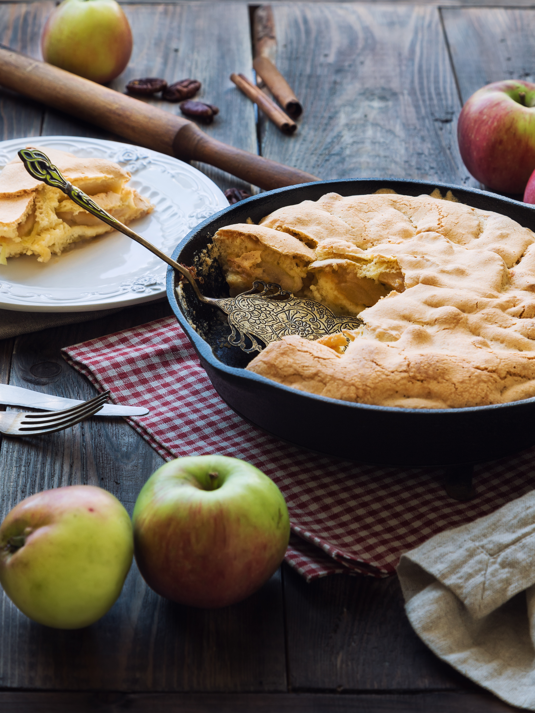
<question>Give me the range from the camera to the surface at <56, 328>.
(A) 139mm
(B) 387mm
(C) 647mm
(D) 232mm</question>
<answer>C</answer>
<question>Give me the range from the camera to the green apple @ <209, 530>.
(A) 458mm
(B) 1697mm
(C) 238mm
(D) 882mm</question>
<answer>A</answer>
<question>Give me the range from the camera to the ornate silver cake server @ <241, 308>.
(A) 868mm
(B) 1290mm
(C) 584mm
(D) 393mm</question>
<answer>C</answer>
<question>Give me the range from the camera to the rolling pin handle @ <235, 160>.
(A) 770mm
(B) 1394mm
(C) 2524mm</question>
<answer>A</answer>
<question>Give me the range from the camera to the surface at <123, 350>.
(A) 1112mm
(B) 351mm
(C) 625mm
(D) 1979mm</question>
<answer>C</answer>
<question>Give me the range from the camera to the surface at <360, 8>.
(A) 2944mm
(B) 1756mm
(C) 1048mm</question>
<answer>C</answer>
